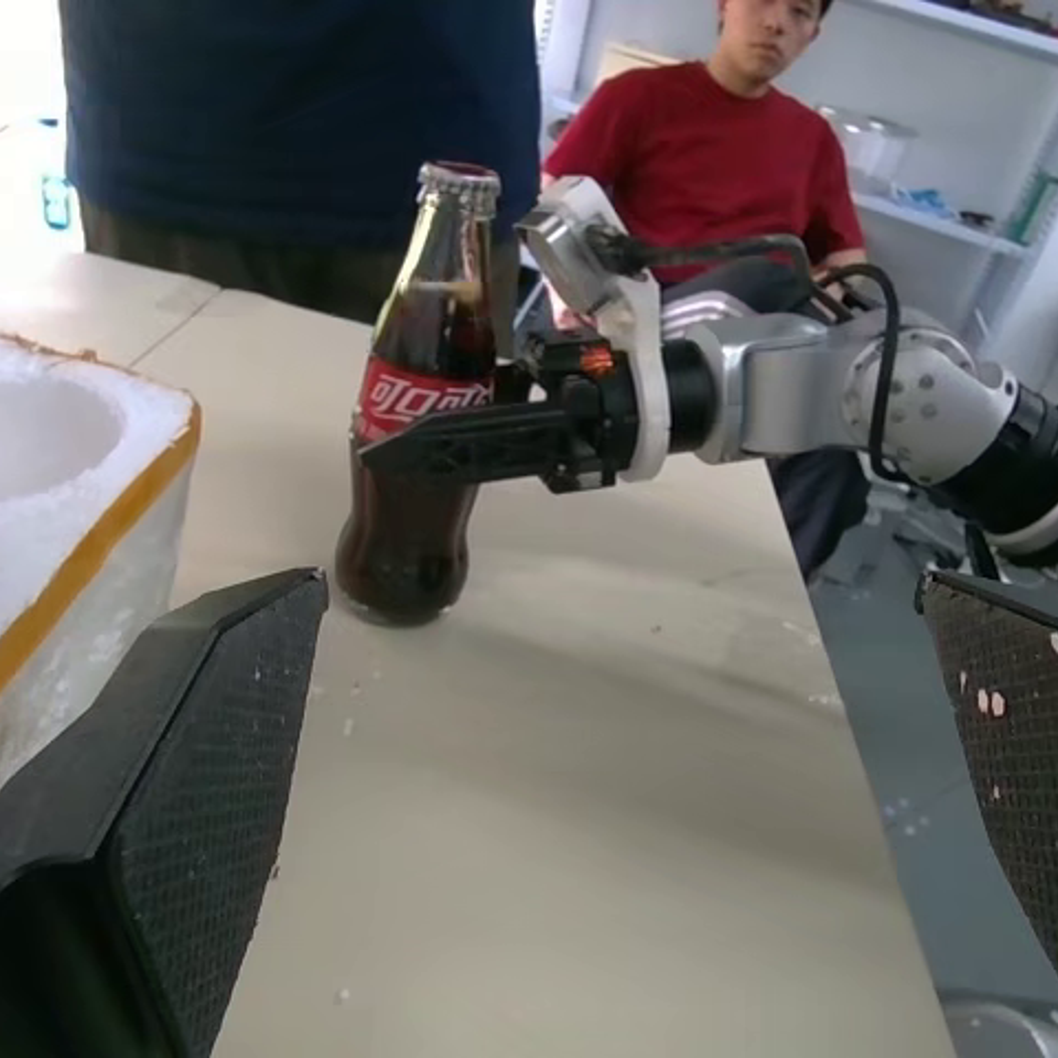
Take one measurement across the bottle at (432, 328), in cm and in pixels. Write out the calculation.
True span ≈ 18.4 cm
Opposite edges: (393, 622), (454, 163)
Span in pixels = sqrt((454 - 393)^2 + (622 - 163)^2) = 463 px
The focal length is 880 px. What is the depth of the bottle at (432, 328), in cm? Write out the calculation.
Distance = focal length * true span / span in pixels = 880 * 18.4 / 463 = 35.0 cm
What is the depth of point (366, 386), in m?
0.341
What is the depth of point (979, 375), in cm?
36.0
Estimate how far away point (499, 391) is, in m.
0.354
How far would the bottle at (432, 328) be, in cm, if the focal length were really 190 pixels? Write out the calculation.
Distance = focal length * true span / span in pixels = 190 * 18.4 / 463 = 7.6 cm
